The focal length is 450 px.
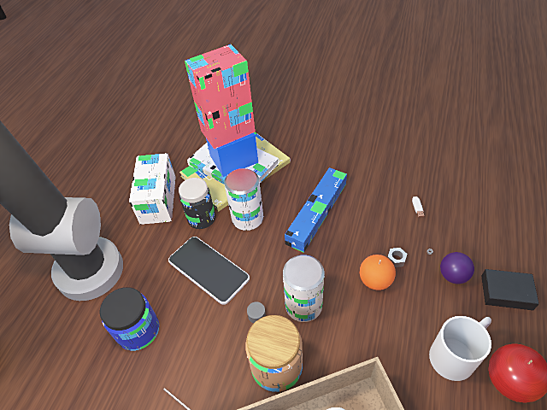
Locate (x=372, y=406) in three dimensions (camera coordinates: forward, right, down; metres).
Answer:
(0.701, 0.152, 0.311)

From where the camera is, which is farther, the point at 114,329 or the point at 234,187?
the point at 234,187

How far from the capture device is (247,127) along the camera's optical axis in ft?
3.035

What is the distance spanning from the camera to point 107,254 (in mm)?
867

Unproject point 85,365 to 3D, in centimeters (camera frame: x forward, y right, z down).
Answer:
(77.0, -31.8, 27.2)

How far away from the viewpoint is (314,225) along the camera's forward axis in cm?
88.3

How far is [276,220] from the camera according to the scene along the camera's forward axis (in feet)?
3.084

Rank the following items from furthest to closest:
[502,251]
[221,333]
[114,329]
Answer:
[502,251], [221,333], [114,329]

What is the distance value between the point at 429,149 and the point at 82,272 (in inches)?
30.77

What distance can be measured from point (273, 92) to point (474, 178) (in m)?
0.548

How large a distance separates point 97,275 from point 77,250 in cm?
12.3

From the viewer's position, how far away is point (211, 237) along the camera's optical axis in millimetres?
923

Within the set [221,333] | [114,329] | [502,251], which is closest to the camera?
[114,329]

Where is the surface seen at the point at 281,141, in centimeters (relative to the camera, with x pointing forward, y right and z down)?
(108.9, 1.9, -15.3)

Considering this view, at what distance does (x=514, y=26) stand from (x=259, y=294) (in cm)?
113.7

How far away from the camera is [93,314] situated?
0.828 meters

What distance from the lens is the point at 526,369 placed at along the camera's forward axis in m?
0.652

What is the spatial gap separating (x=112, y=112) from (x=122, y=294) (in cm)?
62.1

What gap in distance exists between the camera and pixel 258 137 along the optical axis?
108.1 cm

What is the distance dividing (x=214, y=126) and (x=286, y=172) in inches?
8.66

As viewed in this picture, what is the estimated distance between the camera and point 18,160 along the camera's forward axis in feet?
1.983
